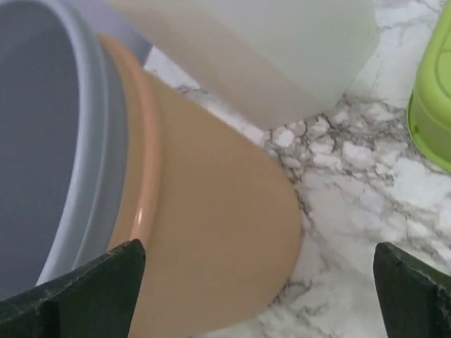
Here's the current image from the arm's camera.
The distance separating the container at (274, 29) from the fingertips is 24.8 cm.
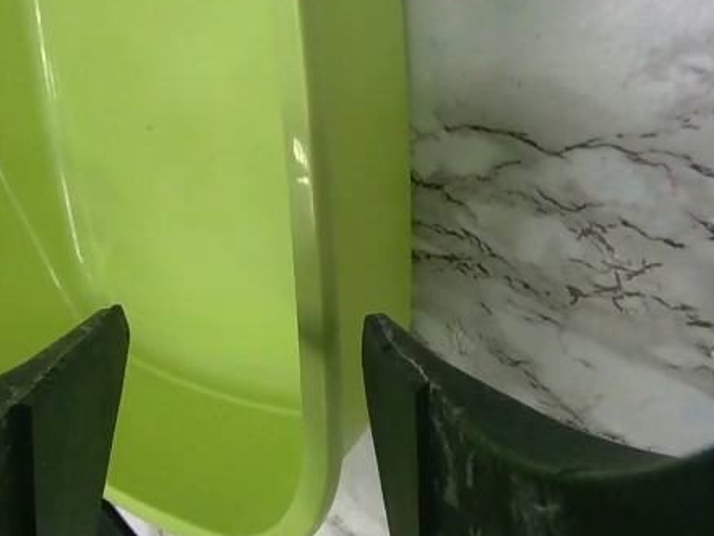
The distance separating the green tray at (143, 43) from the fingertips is 19.5 cm.
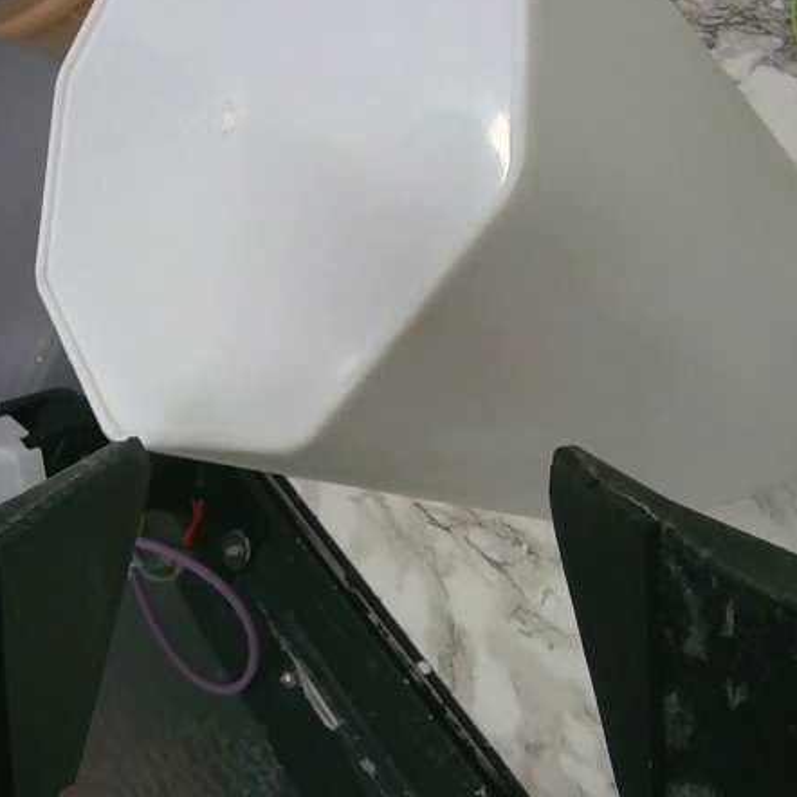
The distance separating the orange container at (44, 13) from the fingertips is 30.8 cm.
